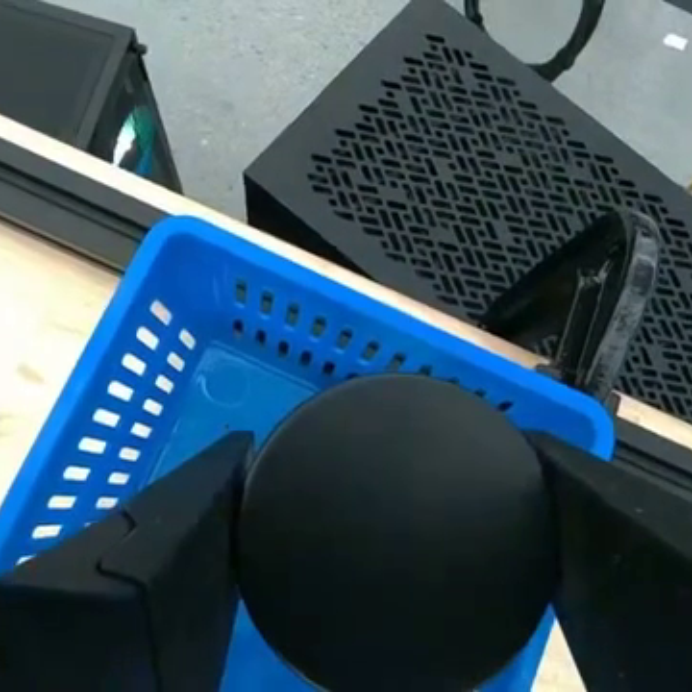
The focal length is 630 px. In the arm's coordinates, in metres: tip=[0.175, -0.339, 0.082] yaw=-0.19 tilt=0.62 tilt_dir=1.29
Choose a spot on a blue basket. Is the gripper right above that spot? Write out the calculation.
Blue basket: pixel (158, 356)
Where the gripper would land: (383, 455)
Error right in the image: about -0.049 m
Error up in the image: about 0.029 m
Image right, in the arm's axes = (cos(yaw), sin(yaw)) = (cos(-0.19), sin(-0.19)) = (0.982, -0.189)
Image up, in the arm's axes = (-sin(yaw), cos(yaw)) = (0.189, 0.982)
Move = error right * image right + error up * image up = -0.049 * (0.982, -0.189) + 0.029 * (0.189, 0.982) = (-0.043, 0.038) m
Target = tip + move = (0.175, -0.339) + (-0.043, 0.038) = (0.132, -0.301) m
Length of the move = sqrt((-0.043)^2 + 0.038^2) = 0.057 m
Lined up (within 0.02 m)? 0.057 >= 0.02, so no
